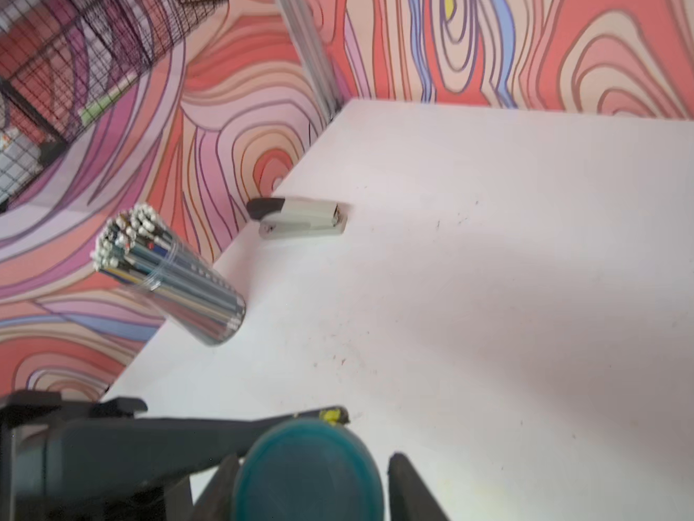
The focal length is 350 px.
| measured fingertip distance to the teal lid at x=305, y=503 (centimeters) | 2.1 |
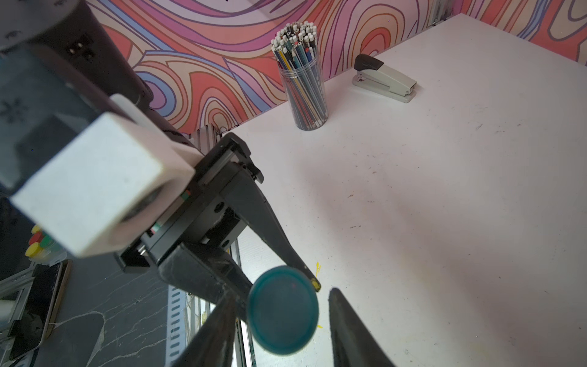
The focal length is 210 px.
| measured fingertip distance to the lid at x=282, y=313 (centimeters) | 0.5 |
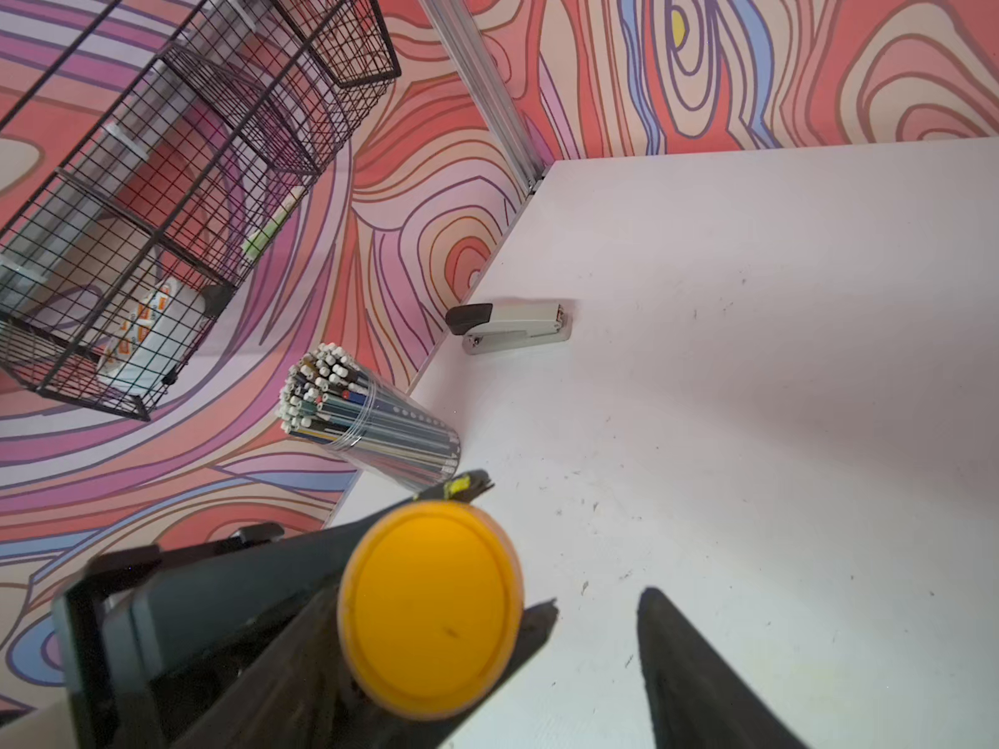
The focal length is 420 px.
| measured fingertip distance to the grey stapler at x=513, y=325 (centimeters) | 40.6 |
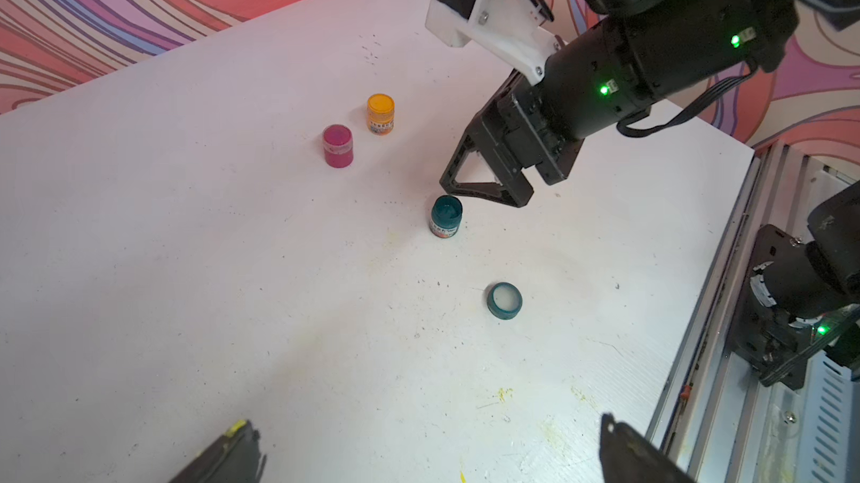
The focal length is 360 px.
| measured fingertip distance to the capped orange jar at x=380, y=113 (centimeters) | 39.2 |
